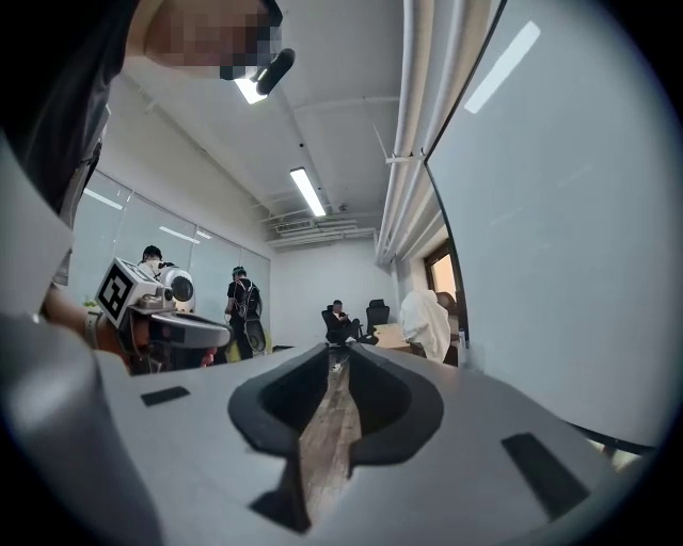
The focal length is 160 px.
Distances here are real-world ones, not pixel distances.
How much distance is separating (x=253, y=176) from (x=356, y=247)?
8.864 feet

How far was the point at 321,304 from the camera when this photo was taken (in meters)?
3.703

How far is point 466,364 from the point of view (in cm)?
39.6

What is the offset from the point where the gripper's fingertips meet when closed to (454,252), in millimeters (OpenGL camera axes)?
(417, 110, -409)

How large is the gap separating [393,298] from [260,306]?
268.4cm

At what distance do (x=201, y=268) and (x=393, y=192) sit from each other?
2.772 meters

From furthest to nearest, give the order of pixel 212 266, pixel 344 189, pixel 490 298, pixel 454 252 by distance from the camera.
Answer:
pixel 344 189, pixel 212 266, pixel 454 252, pixel 490 298

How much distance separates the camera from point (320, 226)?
3.724 m

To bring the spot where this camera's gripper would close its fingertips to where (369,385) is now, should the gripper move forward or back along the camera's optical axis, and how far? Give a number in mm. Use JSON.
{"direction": "back", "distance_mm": 24}

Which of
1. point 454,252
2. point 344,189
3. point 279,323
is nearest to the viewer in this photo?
point 454,252

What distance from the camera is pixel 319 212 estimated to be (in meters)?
2.859

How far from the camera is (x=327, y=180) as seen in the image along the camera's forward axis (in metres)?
2.710

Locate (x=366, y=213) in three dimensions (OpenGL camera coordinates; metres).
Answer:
(0.575, 1.219, -3.511)

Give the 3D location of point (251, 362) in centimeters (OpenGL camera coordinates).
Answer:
(-4.3, -4.6, -6.6)

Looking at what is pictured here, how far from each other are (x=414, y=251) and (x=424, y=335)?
5.434 feet

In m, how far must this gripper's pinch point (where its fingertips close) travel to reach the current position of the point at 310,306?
3.793

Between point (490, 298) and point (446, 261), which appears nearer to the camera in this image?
point (490, 298)

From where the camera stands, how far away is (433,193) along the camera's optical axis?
129.5 centimetres

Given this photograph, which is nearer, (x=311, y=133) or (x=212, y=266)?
(x=311, y=133)

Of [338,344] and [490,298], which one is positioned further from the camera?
[338,344]

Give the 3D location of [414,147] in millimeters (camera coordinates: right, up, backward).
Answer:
(491, 804, -878)

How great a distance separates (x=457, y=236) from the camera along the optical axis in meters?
0.485

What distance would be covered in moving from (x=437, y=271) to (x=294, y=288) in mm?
3125

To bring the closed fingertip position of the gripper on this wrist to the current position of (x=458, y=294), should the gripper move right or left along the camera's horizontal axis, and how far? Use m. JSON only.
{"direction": "right", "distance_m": 0.419}

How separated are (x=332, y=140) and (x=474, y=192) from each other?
7.390 ft

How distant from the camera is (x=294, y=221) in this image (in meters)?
3.521

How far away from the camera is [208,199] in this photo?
214.1 centimetres
